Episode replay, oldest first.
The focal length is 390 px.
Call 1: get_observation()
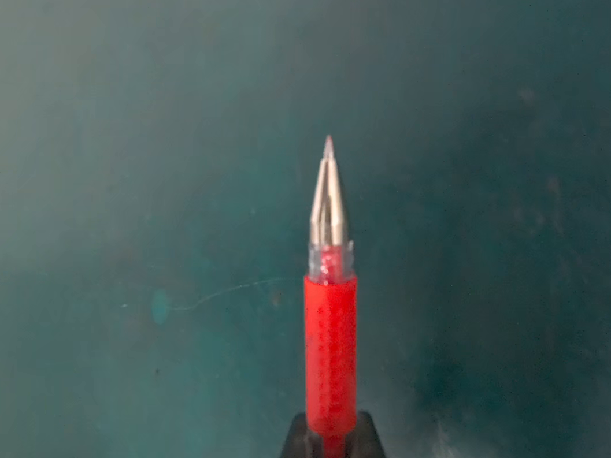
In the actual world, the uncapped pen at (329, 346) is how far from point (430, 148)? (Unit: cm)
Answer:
about 8.3 cm
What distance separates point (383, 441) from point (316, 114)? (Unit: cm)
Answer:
about 11.5 cm
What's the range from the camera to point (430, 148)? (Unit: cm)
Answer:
about 13.3 cm
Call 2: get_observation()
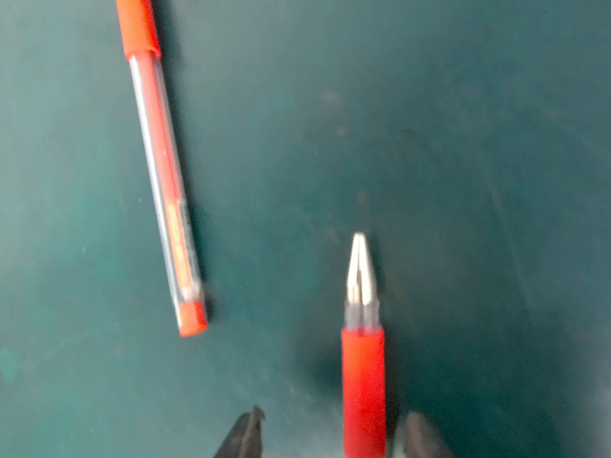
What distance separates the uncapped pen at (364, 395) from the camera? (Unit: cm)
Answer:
about 9.8 cm
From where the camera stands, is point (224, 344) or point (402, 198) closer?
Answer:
point (402, 198)
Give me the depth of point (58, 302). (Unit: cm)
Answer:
about 16.4 cm
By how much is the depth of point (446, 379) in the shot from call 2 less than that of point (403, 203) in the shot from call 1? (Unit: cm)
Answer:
3.9 cm
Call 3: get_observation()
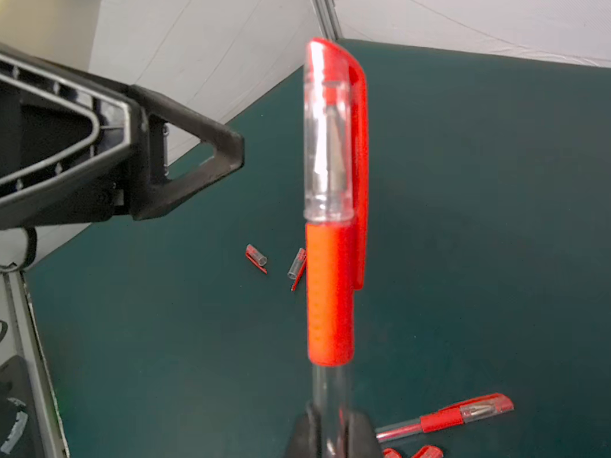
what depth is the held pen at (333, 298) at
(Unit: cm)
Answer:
about 8.5 cm
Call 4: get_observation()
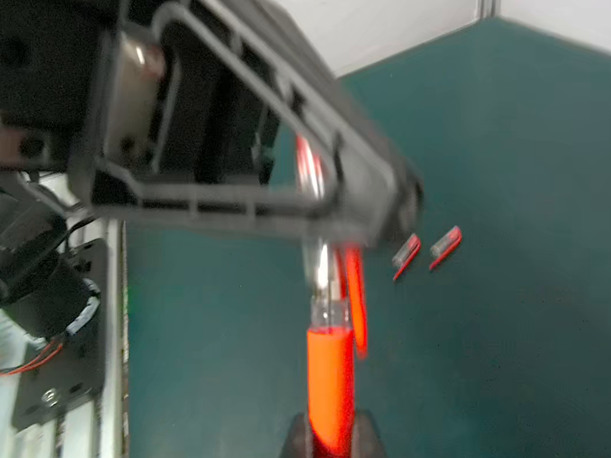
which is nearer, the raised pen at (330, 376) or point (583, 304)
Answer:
the raised pen at (330, 376)
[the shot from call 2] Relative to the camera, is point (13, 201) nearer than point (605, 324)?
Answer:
no
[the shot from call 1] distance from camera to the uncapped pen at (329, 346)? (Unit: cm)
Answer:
about 7.8 cm
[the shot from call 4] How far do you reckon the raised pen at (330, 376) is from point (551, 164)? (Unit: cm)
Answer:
about 44.5 cm
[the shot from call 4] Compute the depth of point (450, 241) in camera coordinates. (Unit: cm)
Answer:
about 37.5 cm
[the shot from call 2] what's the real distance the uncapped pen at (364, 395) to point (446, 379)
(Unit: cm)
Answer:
about 2.1 cm
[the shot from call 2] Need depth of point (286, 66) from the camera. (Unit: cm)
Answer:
about 11.6 cm
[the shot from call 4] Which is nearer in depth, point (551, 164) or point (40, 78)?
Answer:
point (40, 78)
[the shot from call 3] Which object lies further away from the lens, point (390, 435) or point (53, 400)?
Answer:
point (53, 400)
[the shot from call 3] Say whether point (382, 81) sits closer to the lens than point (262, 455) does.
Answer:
no
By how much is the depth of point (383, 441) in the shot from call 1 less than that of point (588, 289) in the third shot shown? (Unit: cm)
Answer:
18.3 cm
